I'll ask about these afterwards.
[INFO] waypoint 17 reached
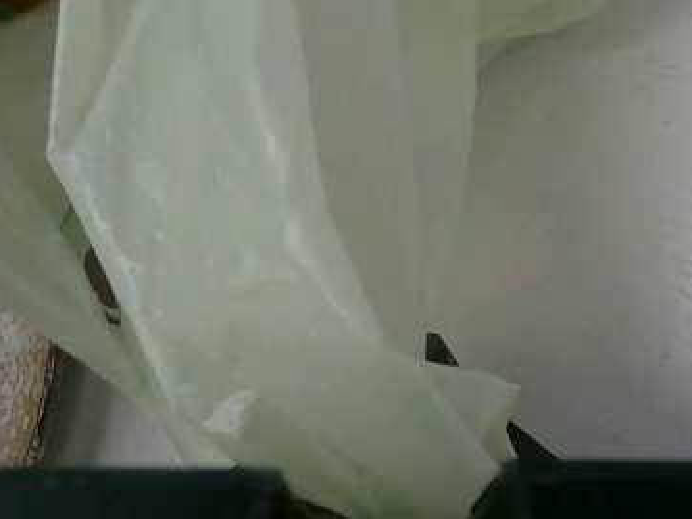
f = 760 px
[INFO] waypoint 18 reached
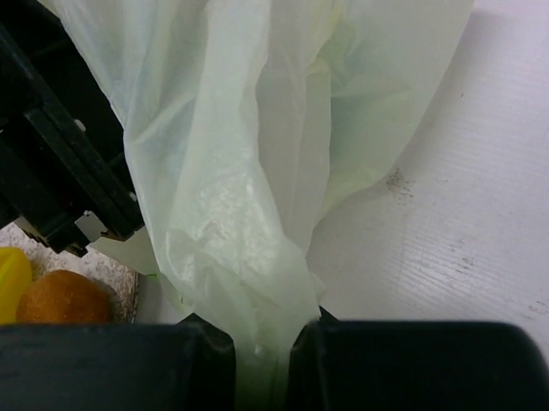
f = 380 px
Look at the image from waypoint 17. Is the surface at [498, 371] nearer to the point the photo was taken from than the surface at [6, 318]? Yes.
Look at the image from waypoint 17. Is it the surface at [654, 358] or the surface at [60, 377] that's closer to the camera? Looks like the surface at [654, 358].
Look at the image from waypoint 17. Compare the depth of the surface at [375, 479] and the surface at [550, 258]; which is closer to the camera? The surface at [375, 479], I think.
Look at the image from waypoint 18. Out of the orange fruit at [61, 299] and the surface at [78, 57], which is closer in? Closer: the surface at [78, 57]
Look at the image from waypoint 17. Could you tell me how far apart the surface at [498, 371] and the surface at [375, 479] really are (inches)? That's roughly 3.5 inches.
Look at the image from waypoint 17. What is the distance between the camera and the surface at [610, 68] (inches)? Close to 6.3 inches.
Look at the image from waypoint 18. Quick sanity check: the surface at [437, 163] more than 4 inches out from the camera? Yes.
